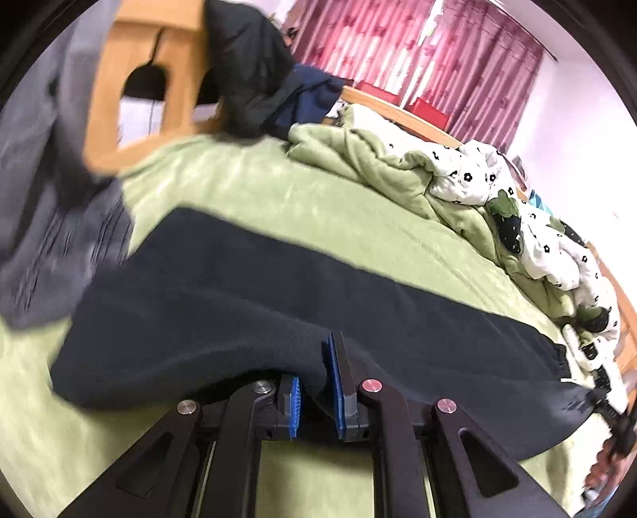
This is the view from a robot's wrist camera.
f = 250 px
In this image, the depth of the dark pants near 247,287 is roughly twenty-five centimetres.
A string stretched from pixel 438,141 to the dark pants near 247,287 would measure eighty-eight centimetres.
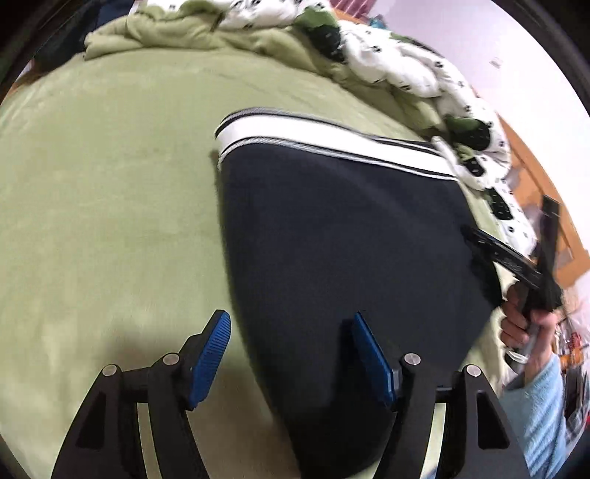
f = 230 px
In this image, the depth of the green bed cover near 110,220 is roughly thirteen centimetres.
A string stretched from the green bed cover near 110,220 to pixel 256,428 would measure seventeen centimetres.
